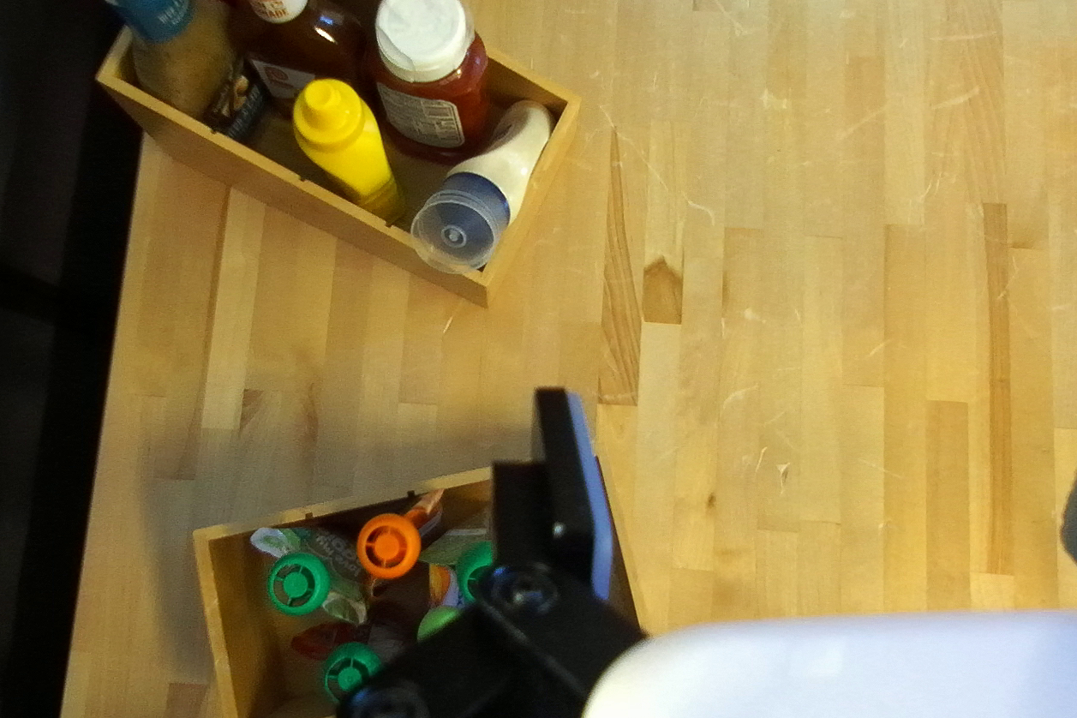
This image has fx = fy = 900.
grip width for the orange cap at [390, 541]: 32mm.
